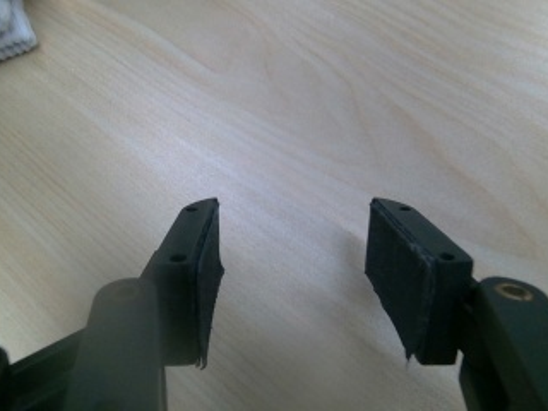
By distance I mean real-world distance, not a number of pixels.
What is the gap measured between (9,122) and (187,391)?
0.12 m

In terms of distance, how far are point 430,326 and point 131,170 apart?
4.28 inches

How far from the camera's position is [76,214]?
129 millimetres

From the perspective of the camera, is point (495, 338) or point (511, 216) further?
point (511, 216)

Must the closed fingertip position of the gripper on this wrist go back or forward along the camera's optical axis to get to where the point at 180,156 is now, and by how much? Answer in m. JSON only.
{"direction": "forward", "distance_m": 0.022}

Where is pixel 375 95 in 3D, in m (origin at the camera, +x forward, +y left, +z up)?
(0.141, -0.038, 0.042)

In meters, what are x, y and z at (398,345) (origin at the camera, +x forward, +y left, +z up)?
(0.115, -0.038, -0.043)

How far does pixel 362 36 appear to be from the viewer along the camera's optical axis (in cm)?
15.0

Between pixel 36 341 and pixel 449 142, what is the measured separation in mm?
154

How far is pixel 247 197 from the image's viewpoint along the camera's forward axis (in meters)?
0.13

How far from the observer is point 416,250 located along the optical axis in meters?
0.07

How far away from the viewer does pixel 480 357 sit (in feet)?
0.22

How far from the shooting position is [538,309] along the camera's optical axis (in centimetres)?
6.3

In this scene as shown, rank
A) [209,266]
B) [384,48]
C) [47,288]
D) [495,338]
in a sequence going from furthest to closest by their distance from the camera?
[384,48], [47,288], [209,266], [495,338]

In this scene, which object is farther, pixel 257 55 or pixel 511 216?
pixel 257 55

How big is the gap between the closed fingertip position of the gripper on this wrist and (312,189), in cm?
2.3

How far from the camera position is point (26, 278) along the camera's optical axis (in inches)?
4.81

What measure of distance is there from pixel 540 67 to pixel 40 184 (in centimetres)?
19.2

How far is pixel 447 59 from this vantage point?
0.477 ft

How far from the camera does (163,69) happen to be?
147 millimetres

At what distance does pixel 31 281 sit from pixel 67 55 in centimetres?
9.2

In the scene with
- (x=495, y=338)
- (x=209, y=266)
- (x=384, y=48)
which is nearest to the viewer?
(x=495, y=338)

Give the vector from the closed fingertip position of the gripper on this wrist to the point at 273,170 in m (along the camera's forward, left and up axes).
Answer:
(0.020, 0.005, 0.019)

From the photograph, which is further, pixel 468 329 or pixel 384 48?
pixel 384 48

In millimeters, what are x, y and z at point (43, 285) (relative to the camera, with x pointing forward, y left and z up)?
(121, 77, -27)

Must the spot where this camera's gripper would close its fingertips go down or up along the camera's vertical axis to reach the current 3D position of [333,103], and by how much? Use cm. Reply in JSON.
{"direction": "up", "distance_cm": 4.5}

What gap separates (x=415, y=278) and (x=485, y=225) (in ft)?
0.22
